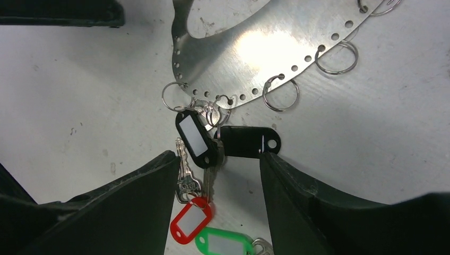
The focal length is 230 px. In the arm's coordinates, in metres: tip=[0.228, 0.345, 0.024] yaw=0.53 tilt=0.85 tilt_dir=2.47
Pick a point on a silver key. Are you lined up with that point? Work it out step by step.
Silver key: at (188, 184)
Going straight down, the gripper lands at: (229, 149)
Error right in the image ~ -0.034 m
Error up in the image ~ -0.031 m
Image right, in the arm's axes = (cos(yaw), sin(yaw)) = (cos(0.53), sin(0.53)) = (0.863, 0.506)
Image up, in the arm's axes = (-sin(yaw), cos(yaw)) = (-0.506, 0.863)
Move = error right * image right + error up * image up = -0.034 * (0.863, 0.506) + (-0.031) * (-0.506, 0.863) = (-0.014, -0.044) m
Target = tip + move = (0.228, 0.345) + (-0.014, -0.044) = (0.214, 0.301) m
Length of the move = sqrt((-0.014)**2 + (-0.044)**2) = 0.046 m
Lined up (within 0.02 m)? 0.046 >= 0.02, so no
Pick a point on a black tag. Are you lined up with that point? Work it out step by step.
Black tag: at (200, 145)
Going straight down, the gripper lands at: (229, 149)
Error right in the image ~ -0.022 m
Error up in the image ~ 0.002 m
Image right, in the arm's axes = (cos(yaw), sin(yaw)) = (cos(0.53), sin(0.53)) = (0.863, 0.506)
Image up, in the arm's axes = (-sin(yaw), cos(yaw)) = (-0.506, 0.863)
Move = error right * image right + error up * image up = -0.022 * (0.863, 0.506) + 0.002 * (-0.506, 0.863) = (-0.020, -0.009) m
Target = tip + move = (0.228, 0.345) + (-0.020, -0.009) = (0.208, 0.336) m
Length of the move = sqrt((-0.020)**2 + (-0.009)**2) = 0.022 m
Lined up (within 0.02 m)? 0.022 >= 0.02, so no
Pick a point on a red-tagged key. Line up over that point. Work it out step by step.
Red-tagged key: at (192, 219)
Going straight down, the gripper lands at: (229, 149)
Error right in the image ~ -0.031 m
Error up in the image ~ -0.058 m
Image right, in the arm's axes = (cos(yaw), sin(yaw)) = (cos(0.53), sin(0.53)) = (0.863, 0.506)
Image up, in the arm's axes = (-sin(yaw), cos(yaw)) = (-0.506, 0.863)
Move = error right * image right + error up * image up = -0.031 * (0.863, 0.506) + (-0.058) * (-0.506, 0.863) = (0.003, -0.066) m
Target = tip + move = (0.228, 0.345) + (0.003, -0.066) = (0.231, 0.279) m
Length of the move = sqrt(0.003**2 + (-0.066)**2) = 0.066 m
Lined up already (within 0.02 m)? 0.066 >= 0.02, so no
